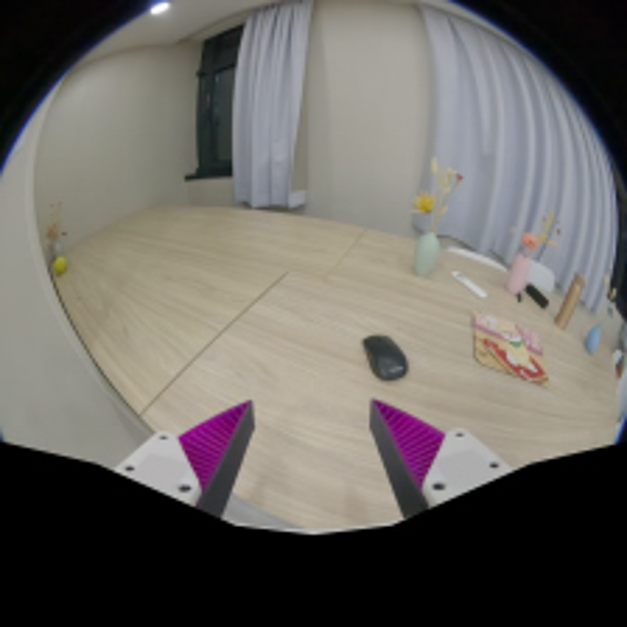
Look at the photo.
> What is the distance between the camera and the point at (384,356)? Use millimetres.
Its depth is about 390 mm.
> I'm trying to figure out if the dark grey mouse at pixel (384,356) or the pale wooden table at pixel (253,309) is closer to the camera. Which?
Pretty sure it's the dark grey mouse.
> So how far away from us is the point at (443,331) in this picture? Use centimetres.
Roughly 48.8 cm.
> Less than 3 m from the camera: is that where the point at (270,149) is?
yes
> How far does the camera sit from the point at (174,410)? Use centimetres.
The point at (174,410) sits about 31.7 cm away.
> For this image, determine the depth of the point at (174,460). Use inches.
Estimated at 3.0 in.
